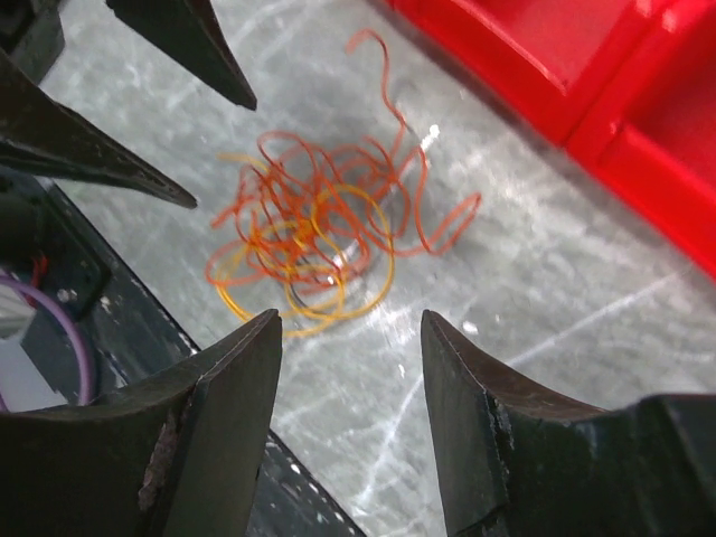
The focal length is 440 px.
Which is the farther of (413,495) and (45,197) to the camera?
(45,197)

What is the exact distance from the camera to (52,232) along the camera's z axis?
369 mm

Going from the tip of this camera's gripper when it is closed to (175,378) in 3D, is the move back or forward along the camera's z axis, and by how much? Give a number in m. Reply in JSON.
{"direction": "back", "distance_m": 0.062}

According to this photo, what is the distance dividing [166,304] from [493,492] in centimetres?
31.4

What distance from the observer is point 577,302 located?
8.71 inches

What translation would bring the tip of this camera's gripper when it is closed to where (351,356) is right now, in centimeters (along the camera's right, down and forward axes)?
(-0.3, 3.6, 11.7)

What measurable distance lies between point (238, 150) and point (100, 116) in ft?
0.514

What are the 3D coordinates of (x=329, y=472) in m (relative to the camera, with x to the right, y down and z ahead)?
(-0.022, 0.126, 0.267)

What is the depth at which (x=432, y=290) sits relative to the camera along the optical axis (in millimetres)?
251

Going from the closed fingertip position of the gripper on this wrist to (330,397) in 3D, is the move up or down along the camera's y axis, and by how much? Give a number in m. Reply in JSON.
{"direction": "down", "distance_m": 0.062}

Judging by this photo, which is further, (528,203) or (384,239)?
(384,239)

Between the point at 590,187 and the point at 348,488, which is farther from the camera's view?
the point at 348,488

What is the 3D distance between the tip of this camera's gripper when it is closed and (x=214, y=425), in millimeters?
70

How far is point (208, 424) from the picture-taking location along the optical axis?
8.1cm

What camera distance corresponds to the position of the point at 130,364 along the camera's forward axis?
334 mm

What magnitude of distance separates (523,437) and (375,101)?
25.4 cm

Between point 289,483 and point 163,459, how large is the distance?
0.239 meters

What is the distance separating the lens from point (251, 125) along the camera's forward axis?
12.17 inches

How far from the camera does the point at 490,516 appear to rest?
71 mm

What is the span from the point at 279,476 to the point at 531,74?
0.268 m

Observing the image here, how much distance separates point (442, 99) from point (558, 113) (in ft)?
0.267

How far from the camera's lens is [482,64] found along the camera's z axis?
8.40 inches

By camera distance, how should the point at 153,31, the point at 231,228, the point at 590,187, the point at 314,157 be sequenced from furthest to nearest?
the point at 231,228
the point at 314,157
the point at 590,187
the point at 153,31

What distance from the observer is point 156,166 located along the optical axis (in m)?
0.342

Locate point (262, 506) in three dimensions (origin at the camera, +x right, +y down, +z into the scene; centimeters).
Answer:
(-6.7, 15.5, 28.2)

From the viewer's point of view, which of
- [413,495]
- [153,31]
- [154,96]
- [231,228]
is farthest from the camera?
[154,96]

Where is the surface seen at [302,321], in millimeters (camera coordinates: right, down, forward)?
(-41, 35, 282)
